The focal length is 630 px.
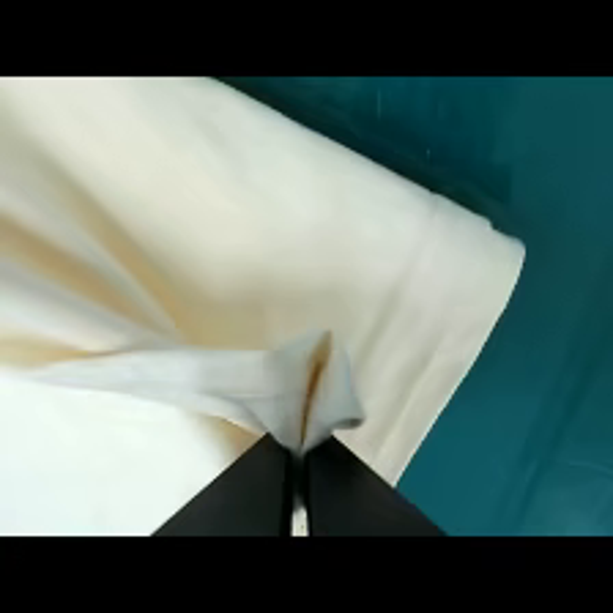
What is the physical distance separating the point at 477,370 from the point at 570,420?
0.137 feet

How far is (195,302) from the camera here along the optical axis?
231mm

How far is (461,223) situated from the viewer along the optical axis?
212 millimetres

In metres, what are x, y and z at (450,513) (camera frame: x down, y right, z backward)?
(0.074, 0.079, -0.269)

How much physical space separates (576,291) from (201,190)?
134 millimetres

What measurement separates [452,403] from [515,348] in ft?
0.103

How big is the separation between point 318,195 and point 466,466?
0.416 ft

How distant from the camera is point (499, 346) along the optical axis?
23.1 cm

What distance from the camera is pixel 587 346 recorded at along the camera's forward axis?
227 mm

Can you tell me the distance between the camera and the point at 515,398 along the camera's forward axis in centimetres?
23.9

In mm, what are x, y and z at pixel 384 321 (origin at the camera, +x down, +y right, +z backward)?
(-7, 43, -227)

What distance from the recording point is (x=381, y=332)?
22.9 cm

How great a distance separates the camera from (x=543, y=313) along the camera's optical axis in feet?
0.731

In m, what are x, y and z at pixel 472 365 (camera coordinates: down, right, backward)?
(0.009, 0.077, -0.235)

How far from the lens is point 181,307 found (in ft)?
0.761

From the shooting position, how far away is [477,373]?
0.775 ft

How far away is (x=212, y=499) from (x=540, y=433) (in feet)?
0.563

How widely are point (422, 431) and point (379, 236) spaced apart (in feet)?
0.263
